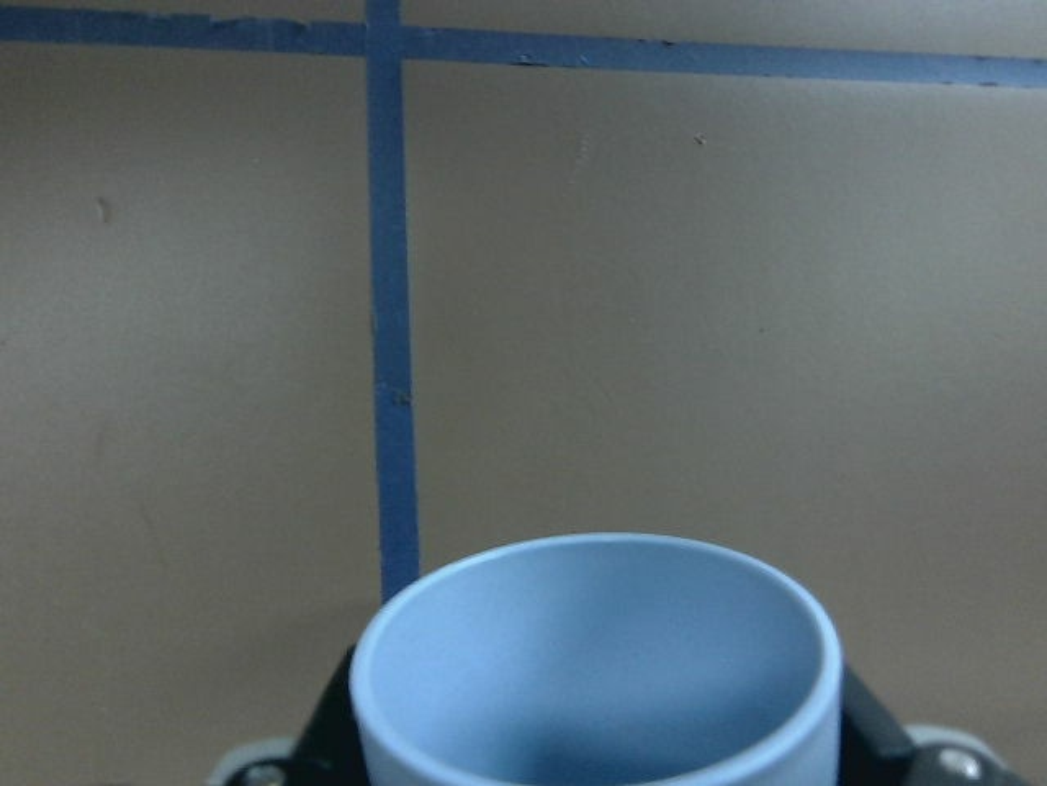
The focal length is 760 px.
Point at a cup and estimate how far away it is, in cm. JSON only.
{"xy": [606, 659], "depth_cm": 16.1}
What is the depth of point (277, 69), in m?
0.205
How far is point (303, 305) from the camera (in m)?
0.199
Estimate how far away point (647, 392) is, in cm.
21.3
